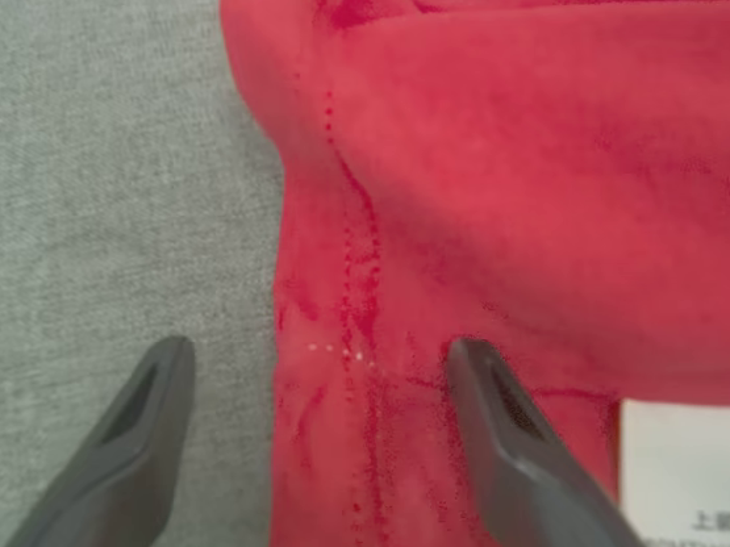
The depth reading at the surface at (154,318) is 10.8cm.
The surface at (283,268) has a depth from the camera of 11.0cm.
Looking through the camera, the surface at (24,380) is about 10.2cm away.
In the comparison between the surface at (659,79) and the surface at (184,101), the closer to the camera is the surface at (659,79).
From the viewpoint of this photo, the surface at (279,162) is 12.5cm away.
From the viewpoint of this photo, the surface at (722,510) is 9.5cm away.
